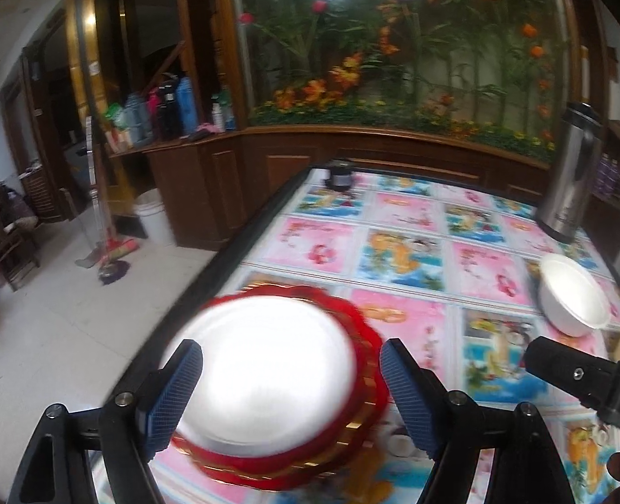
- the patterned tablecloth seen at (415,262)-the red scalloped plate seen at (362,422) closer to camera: the red scalloped plate
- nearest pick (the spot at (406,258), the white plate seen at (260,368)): the white plate seen at (260,368)
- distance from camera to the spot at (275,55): 1.12 meters
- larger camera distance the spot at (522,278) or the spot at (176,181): the spot at (176,181)
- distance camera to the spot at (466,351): 0.25 meters
